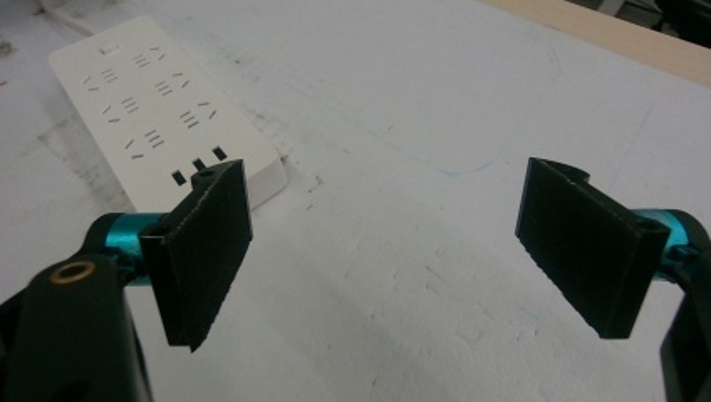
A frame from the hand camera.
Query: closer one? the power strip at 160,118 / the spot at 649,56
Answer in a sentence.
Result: The power strip at 160,118 is nearer.
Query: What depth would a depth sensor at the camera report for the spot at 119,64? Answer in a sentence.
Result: Its depth is about 11.0 in.
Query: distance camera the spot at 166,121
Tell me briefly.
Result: Depth: 9.6 in.
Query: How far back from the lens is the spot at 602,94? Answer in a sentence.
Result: The depth is 11.1 in.
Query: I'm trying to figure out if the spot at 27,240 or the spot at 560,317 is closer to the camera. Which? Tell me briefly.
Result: the spot at 560,317
